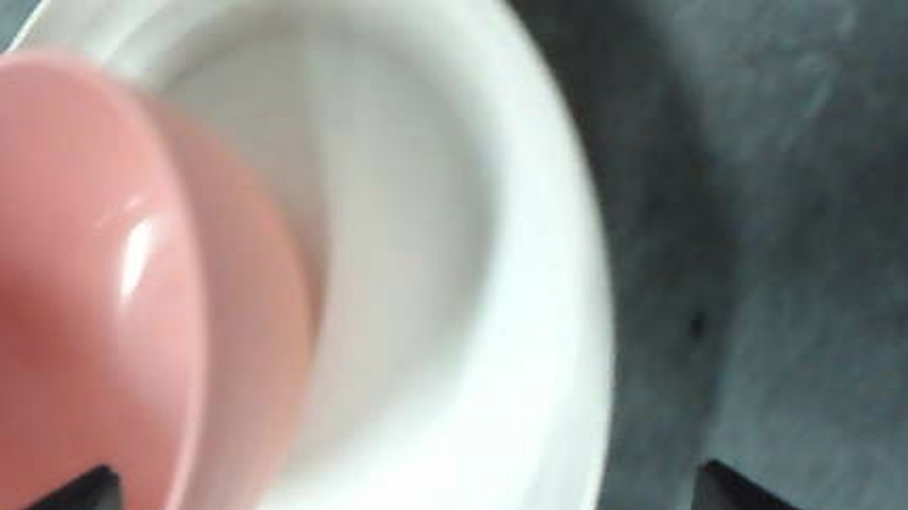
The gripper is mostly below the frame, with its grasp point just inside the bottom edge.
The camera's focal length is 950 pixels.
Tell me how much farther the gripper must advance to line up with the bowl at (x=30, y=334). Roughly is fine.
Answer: Around 127mm.
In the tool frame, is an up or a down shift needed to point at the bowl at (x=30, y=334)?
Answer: Down.
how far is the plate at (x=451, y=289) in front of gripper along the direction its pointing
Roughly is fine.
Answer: Around 81mm.
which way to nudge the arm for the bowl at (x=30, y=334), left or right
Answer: Left.
